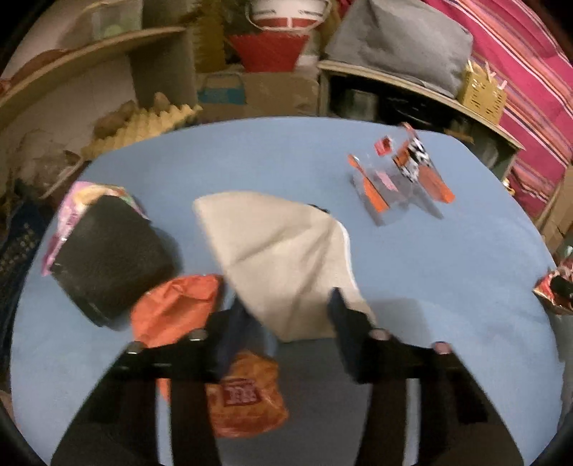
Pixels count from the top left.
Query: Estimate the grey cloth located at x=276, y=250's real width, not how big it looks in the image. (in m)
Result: 0.067
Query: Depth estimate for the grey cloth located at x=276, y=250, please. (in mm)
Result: 104
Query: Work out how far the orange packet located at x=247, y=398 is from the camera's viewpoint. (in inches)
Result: 3.3
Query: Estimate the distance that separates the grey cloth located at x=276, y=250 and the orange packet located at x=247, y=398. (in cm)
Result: 7.5
